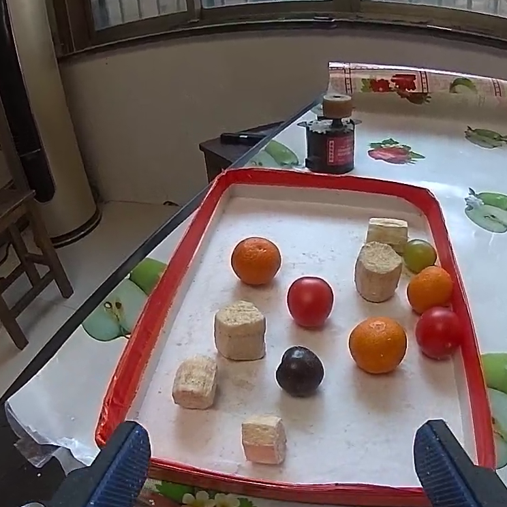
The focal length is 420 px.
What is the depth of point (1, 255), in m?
1.772
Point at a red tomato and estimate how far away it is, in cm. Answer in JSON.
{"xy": [307, 296], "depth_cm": 27.1}
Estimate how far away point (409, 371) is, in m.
0.255
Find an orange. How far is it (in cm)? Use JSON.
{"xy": [379, 339], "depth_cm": 23.9}
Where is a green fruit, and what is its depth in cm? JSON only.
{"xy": [421, 253], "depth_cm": 31.6}
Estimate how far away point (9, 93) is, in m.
1.328
